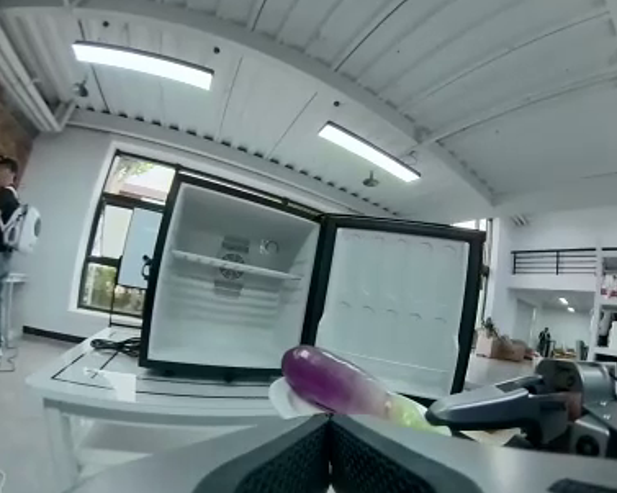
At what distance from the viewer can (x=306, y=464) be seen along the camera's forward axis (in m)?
0.07

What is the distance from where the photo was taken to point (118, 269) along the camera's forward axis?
2592 mm

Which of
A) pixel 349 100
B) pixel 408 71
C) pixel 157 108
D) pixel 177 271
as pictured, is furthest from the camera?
pixel 157 108

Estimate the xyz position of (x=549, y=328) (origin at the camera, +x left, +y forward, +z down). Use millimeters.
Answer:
(-4657, 3379, 1369)

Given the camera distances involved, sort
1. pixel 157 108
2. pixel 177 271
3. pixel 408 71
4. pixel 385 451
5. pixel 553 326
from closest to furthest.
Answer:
pixel 385 451 < pixel 177 271 < pixel 408 71 < pixel 157 108 < pixel 553 326

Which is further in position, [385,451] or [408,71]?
[408,71]

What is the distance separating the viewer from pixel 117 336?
0.71 meters

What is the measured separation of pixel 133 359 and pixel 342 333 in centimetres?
58.9

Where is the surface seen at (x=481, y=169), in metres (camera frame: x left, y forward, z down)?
(-2.119, 2.696, -1.039)

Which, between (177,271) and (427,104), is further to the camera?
(427,104)

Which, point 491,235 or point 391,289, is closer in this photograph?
point 391,289

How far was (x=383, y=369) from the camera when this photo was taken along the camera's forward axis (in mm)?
538

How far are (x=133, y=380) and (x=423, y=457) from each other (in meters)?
0.64

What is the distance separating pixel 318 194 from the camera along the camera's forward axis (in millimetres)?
3969

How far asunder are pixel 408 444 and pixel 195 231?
0.81 meters

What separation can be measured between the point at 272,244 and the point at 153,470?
2.745 ft

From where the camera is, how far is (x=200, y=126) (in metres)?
3.10

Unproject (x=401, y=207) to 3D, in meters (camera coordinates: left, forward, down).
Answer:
(-1.644, 4.279, -0.734)

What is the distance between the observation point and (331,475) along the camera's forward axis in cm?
8.1

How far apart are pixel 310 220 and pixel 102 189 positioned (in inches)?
145.63

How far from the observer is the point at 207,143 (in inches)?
132.76

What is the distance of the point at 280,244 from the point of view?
0.88 metres

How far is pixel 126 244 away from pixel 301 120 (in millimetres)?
2480
